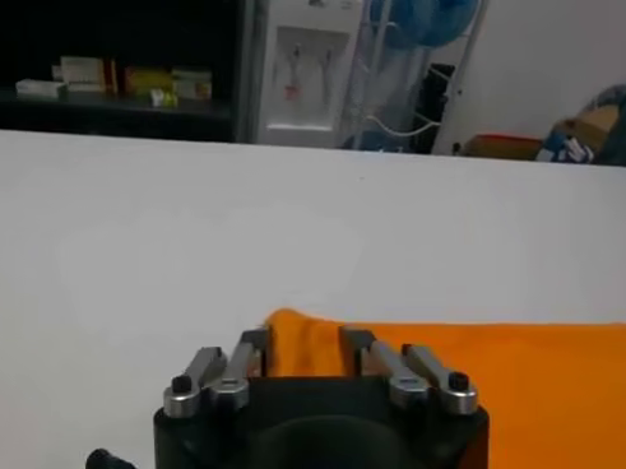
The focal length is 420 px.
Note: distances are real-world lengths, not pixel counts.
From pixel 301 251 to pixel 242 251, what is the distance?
0.139 ft

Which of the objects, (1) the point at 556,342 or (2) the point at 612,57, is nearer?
(1) the point at 556,342

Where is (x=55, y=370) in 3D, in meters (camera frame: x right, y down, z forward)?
(-0.123, 0.065, 0.190)

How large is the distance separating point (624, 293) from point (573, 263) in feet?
0.131

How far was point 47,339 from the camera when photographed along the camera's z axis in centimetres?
20.3

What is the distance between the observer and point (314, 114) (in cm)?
148.7

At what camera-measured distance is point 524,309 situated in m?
0.291

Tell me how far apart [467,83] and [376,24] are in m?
0.617

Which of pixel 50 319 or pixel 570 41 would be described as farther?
pixel 570 41

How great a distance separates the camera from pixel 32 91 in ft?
4.327

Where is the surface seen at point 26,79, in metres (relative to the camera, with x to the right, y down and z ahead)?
(-1.048, -0.565, 1.456)

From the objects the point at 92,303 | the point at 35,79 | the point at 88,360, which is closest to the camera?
the point at 88,360

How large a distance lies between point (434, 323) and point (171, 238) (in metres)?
0.184

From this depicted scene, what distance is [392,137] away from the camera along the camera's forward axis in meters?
1.737

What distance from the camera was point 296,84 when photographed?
140.7 centimetres

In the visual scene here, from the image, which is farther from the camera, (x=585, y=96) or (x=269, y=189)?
(x=585, y=96)

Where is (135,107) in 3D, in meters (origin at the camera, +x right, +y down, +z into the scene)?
(-0.605, -0.431, 1.388)

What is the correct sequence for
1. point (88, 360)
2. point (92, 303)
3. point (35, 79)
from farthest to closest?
point (35, 79) > point (92, 303) > point (88, 360)

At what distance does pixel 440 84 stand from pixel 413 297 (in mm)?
1650

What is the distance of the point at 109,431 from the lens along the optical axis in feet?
0.563

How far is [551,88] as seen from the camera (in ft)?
6.717

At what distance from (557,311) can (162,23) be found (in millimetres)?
1609

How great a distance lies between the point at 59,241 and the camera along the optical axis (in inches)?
10.45
